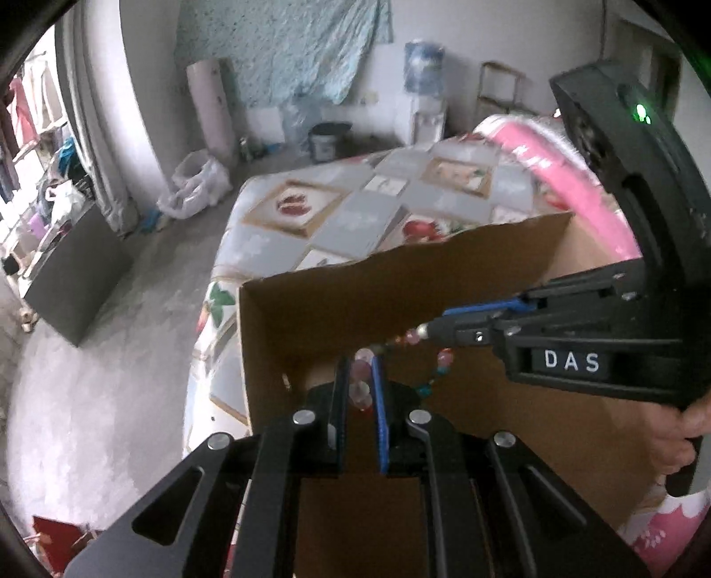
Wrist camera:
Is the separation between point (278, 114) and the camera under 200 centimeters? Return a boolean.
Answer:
True
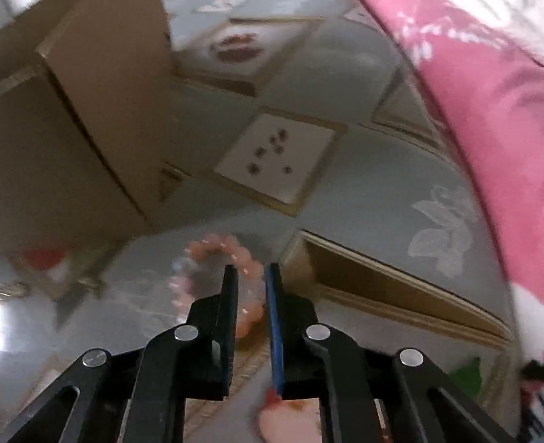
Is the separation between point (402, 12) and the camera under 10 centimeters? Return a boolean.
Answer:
False
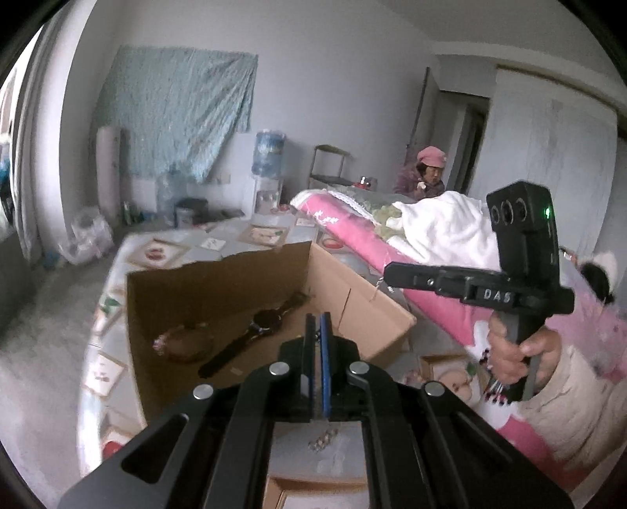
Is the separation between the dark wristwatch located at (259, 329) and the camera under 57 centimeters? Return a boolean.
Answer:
True
